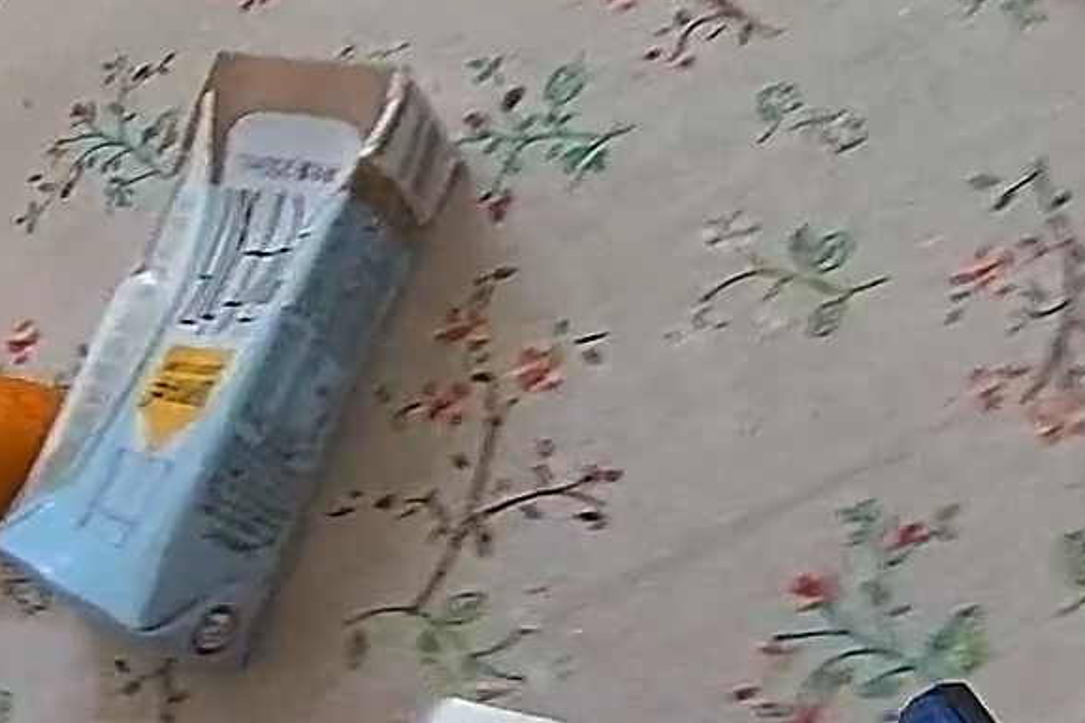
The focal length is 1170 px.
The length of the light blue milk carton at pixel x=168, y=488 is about 118 mm.
